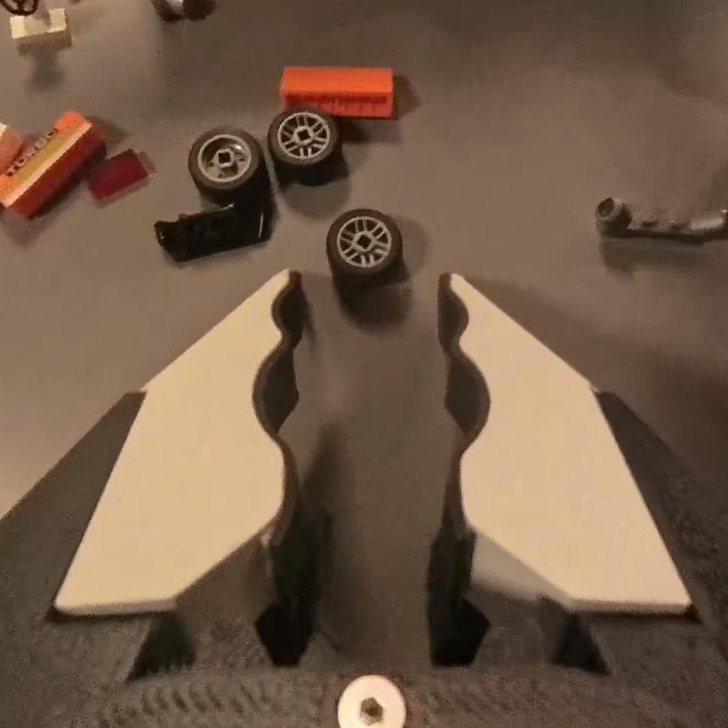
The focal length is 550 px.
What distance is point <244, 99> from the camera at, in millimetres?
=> roughly 165mm
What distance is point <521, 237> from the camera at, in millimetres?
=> roughly 157mm
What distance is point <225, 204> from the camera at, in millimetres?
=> roughly 155mm
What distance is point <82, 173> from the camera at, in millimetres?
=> roughly 161mm
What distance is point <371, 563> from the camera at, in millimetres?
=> roughly 141mm
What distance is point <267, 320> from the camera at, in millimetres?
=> roughly 112mm
